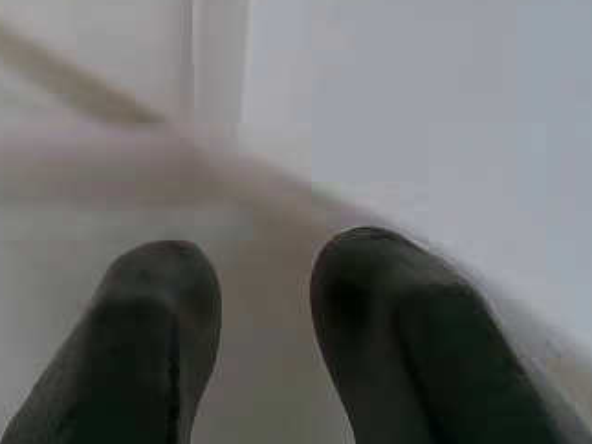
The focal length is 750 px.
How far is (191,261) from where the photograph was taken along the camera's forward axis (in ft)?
0.300

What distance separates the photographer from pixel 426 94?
0.410 ft

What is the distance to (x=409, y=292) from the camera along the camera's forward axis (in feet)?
0.253

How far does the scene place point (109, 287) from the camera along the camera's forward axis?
8.1 centimetres

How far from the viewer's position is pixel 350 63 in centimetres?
12.7

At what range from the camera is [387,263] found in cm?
8.4
